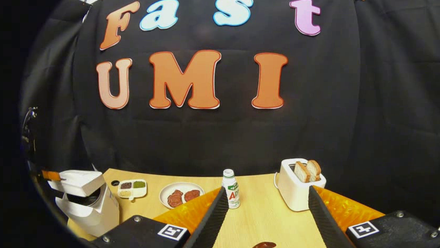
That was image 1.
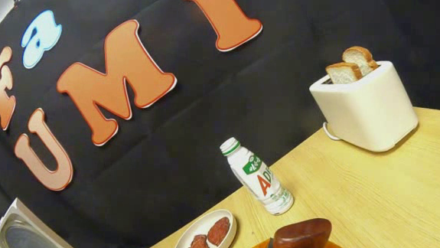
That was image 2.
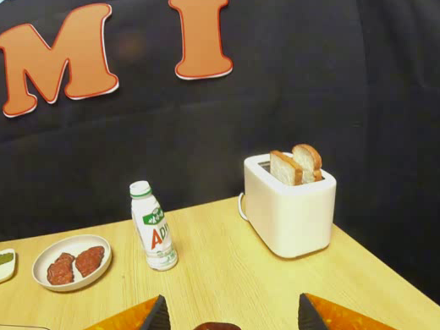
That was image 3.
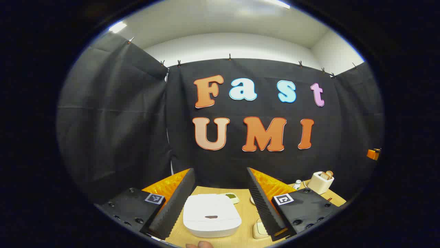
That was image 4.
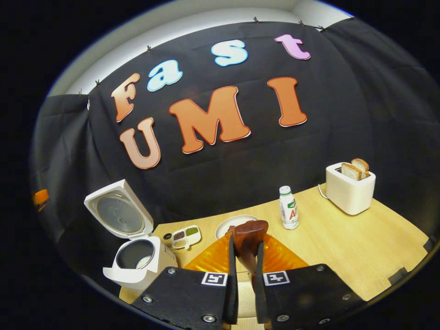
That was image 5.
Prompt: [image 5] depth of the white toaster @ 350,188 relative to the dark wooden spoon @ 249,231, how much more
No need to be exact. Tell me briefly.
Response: 9 in behind.

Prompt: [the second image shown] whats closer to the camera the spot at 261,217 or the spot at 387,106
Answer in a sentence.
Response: The spot at 387,106 is nearer.

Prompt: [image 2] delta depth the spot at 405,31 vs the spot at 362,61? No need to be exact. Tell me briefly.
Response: Just about 11 in.

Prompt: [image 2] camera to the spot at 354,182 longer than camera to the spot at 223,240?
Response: Nope.

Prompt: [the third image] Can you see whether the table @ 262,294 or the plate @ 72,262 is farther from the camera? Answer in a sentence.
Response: It's the plate.

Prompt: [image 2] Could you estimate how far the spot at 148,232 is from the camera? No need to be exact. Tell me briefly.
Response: 33 in or so.

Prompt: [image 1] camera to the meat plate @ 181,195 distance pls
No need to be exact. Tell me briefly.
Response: About 27 in from the camera.

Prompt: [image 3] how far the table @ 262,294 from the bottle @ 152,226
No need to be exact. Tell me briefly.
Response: Looks like 9 in.

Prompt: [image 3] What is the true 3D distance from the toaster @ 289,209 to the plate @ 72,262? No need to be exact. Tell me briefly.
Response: About 20 in.

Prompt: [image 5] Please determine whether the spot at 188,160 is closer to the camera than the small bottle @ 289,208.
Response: Nope.

